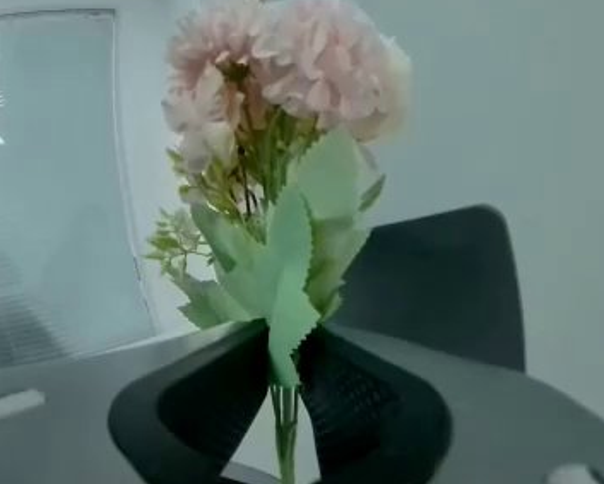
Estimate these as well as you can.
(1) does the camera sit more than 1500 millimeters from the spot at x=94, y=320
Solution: nope
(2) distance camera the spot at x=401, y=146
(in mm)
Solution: ~381 millimeters
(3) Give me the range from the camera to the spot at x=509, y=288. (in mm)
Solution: ~167 millimeters
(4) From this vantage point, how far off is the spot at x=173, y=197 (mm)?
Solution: ~974 millimeters
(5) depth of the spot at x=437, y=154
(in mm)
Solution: ~340 millimeters
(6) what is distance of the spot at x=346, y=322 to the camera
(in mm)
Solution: ~338 millimeters
